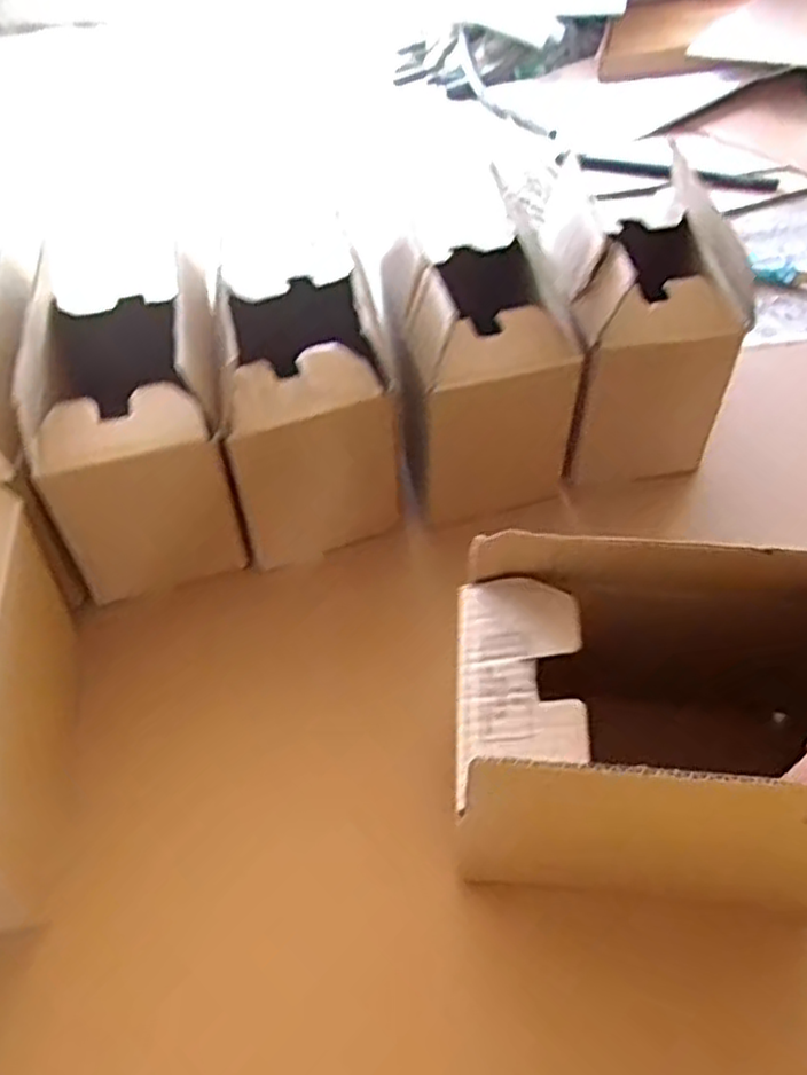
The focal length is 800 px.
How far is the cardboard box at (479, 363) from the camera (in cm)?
71.5
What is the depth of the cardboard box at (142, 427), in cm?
66.3
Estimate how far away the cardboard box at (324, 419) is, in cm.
68.4
